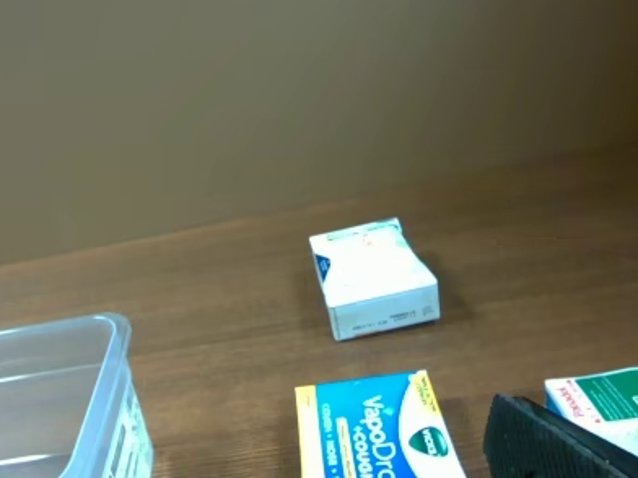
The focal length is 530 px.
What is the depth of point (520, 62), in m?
0.57
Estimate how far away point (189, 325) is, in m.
0.46
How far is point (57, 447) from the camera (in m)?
0.35
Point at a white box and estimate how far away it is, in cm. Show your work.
Location: (376, 280)
Opposite edges: (322, 290), (425, 266)
Size in pixels = √((425 − 322)² + (290 − 266)²) = 106 px
Real size ≈ 7.9 cm
Depth = focal length × real size ÷ size in pixels = 530 × 7.9 ÷ 106 = 39.5 cm
